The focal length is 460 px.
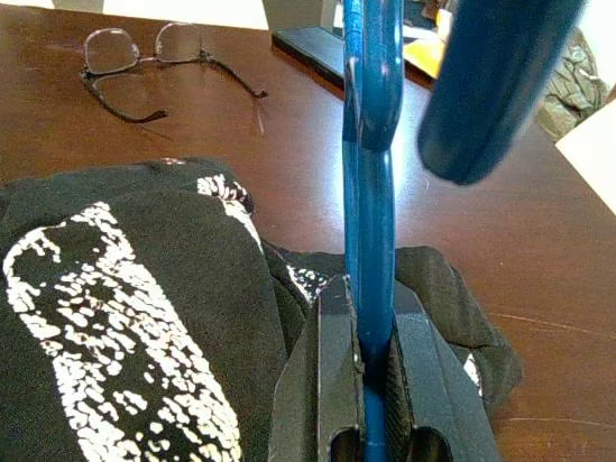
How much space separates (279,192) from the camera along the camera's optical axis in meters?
0.336

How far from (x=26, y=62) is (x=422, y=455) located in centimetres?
52.5

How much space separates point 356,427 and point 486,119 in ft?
0.155

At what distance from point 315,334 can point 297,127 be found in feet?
1.148

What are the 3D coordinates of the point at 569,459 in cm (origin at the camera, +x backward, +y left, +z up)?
(-20.7, -12.2, -10.6)

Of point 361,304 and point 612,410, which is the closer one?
point 361,304

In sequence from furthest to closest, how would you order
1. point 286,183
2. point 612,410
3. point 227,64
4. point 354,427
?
point 227,64 → point 286,183 → point 612,410 → point 354,427

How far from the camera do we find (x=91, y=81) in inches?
17.15

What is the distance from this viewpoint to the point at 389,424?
0.075m

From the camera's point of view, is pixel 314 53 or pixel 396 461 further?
pixel 314 53

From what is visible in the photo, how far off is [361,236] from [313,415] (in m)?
0.029

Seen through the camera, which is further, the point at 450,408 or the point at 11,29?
the point at 11,29

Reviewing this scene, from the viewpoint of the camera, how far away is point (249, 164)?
360 mm

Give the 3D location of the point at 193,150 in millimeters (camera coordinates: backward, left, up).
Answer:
(-365, 91, 65)

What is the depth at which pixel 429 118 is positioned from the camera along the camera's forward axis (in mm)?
74

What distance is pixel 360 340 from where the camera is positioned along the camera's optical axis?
79 millimetres

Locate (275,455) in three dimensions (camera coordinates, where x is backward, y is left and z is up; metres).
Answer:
(-0.063, 0.004, -0.031)

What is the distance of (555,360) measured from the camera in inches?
9.78

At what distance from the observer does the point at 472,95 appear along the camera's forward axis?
0.061 metres

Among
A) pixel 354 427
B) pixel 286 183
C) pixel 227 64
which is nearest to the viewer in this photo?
pixel 354 427

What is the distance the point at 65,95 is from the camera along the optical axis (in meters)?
0.409

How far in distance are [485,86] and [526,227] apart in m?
0.323

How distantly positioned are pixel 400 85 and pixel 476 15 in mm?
15
